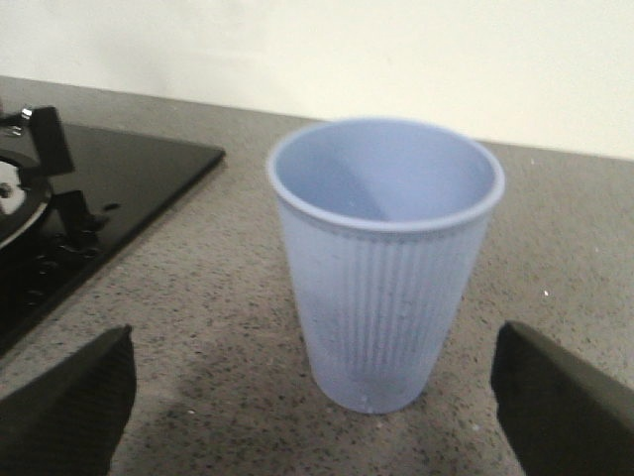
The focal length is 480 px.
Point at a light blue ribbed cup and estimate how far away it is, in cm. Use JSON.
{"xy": [382, 268], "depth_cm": 15.2}
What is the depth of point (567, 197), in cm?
36.1
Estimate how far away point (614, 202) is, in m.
0.356
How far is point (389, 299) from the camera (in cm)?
16.1
